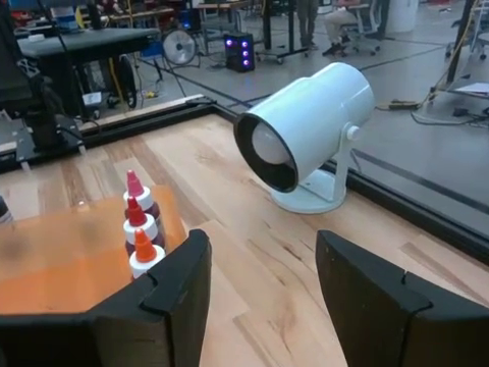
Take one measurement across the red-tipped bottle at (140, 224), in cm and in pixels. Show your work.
Real size ≈ 2.7 cm
Opposite edges: (123, 228), (154, 221)
Size in the image = √((154 - 123)² + (228 - 221)²) = 32 px
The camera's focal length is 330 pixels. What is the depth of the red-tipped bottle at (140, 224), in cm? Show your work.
Distance from the camera = focal length · real size / size in the image = 330 · 2.7 / 32 = 27.8 cm
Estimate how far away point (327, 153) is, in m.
0.381
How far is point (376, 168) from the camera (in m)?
2.223
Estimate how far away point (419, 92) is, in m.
3.112
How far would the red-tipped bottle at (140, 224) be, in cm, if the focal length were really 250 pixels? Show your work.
Distance from the camera = focal length · real size / size in the image = 250 · 2.7 / 32 = 21.1 cm
